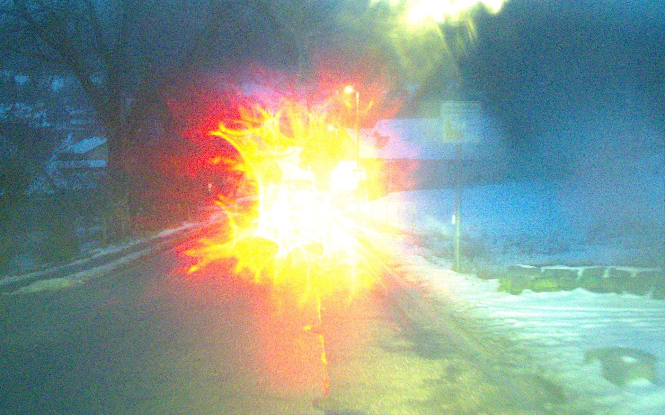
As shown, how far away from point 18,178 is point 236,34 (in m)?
15.0

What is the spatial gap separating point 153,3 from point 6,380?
104 ft

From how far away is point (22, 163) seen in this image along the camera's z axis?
28.5m

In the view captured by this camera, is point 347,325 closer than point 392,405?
No

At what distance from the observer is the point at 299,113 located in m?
72.3

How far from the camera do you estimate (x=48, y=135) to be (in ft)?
95.8

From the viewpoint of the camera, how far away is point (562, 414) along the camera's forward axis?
7.86m

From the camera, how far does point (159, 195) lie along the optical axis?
57004mm

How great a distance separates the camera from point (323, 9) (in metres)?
45.7

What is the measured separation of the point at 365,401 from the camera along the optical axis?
855 centimetres

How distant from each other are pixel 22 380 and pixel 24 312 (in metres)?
6.15

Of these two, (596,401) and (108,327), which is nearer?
(596,401)

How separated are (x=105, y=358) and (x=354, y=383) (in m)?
3.03

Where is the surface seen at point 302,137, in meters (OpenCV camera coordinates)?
(-1.66, -4.00, 72.29)

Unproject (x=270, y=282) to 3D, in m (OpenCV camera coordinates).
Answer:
(-0.95, 1.25, 18.89)

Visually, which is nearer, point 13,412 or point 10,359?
point 13,412

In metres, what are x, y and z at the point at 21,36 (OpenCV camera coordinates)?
(-10.72, -5.76, 41.24)

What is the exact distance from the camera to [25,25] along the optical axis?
4119cm

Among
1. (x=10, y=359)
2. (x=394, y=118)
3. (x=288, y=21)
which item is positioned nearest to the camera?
(x=10, y=359)

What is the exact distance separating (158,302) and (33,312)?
1.78 m

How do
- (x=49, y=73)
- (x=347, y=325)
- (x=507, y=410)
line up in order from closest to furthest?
1. (x=507, y=410)
2. (x=347, y=325)
3. (x=49, y=73)

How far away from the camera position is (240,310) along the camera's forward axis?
14708 millimetres

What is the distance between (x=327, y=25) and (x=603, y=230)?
15543 mm
